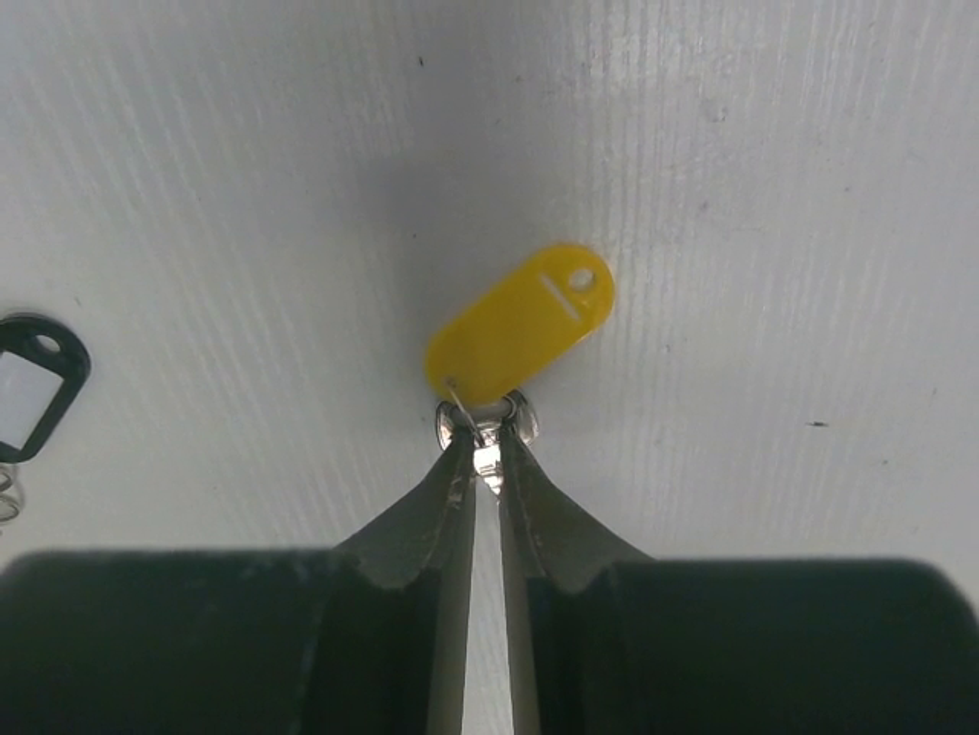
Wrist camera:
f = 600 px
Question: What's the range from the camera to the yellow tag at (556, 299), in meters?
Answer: It's roughly 0.133 m from the lens.

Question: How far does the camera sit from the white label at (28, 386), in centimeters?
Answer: The white label at (28, 386) sits about 14.7 cm away.

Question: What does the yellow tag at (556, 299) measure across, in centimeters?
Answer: Probably around 2.2 cm.

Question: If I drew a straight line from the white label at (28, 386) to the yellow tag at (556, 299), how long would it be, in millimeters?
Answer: About 132 mm.

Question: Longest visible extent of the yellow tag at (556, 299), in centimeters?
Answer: Around 5.0 cm long.

